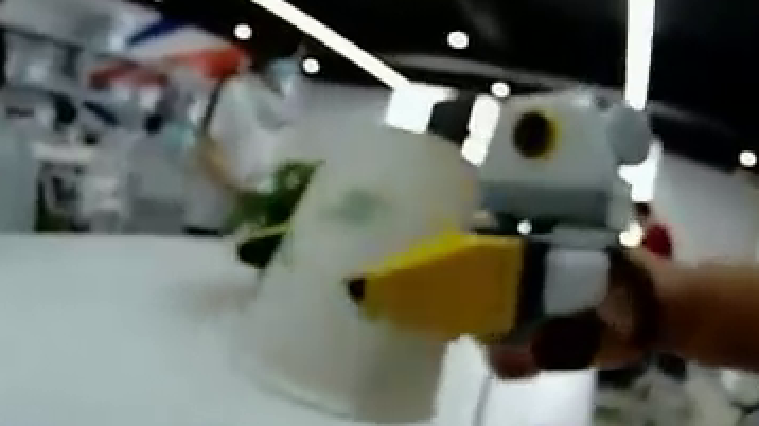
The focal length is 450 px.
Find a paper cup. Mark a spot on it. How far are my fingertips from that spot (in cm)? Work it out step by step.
Where the fingertips would meet: pixel (362, 422), depth ≈ 12.4 cm
Paper cup: pixel (389, 191), depth ≈ 12.9 cm
Forward = object depth − fingertip depth = 12.9 − 12.4 = 0.5 cm
Right of the fingertips ≈ 0.8 cm
Down from the fingertips ≈ -6.7 cm
Distance = √(forward² + right² + down²) = √(0.5² + 0.8² + (-6.7)²) = 6.8 cm
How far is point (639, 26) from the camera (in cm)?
228.0
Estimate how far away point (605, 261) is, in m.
0.150
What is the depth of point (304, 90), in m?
7.083
